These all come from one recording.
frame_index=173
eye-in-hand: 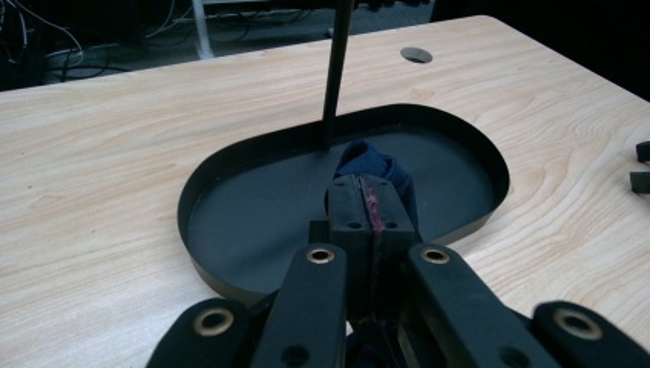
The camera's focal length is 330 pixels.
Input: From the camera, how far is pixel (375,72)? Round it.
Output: 18 inches
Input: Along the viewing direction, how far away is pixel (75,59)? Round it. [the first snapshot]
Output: 58 inches
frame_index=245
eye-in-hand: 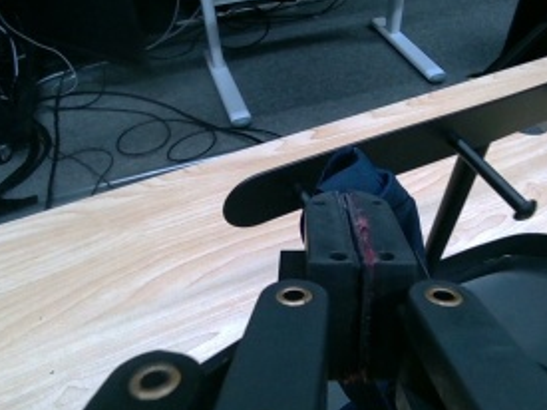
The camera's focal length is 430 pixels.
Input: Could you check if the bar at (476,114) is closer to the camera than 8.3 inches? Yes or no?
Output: Yes
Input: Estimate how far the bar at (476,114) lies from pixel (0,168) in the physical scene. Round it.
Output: 59 inches
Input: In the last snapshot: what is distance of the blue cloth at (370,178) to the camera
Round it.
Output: 5 inches
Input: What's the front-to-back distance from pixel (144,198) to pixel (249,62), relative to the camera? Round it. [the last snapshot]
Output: 50 inches
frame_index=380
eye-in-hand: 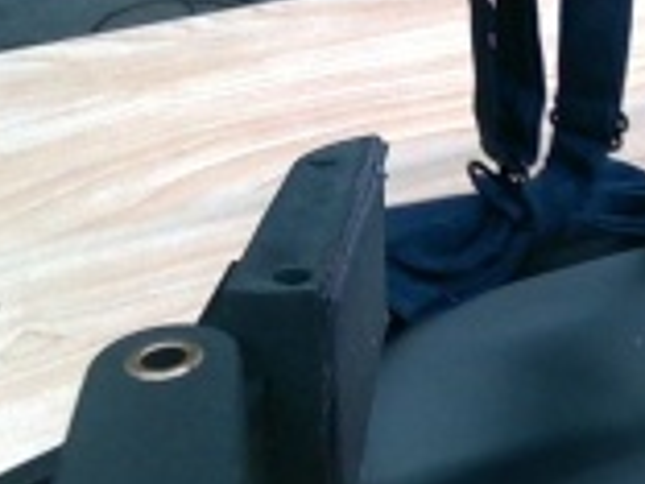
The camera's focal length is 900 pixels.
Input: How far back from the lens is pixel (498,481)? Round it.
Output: 12 inches
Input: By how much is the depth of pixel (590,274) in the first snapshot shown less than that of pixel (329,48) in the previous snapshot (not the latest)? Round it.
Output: 56 inches
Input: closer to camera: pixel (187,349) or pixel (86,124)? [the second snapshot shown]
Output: Pixel (187,349)
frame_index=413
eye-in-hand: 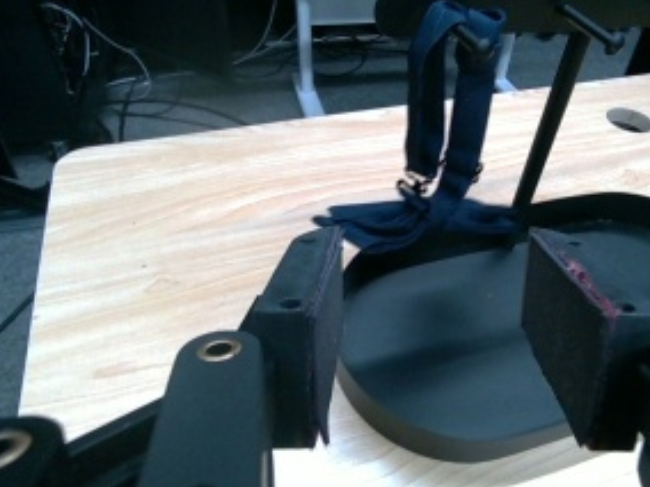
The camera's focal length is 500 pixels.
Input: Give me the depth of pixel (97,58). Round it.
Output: 66 inches
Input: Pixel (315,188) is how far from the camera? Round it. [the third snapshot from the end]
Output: 5 inches
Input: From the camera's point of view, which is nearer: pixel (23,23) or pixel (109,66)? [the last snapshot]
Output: Pixel (23,23)
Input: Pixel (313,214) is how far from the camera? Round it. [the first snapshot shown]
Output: 11 inches
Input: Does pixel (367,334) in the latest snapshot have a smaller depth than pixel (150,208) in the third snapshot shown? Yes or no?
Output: Yes
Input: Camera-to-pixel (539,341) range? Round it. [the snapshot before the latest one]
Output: 13 inches
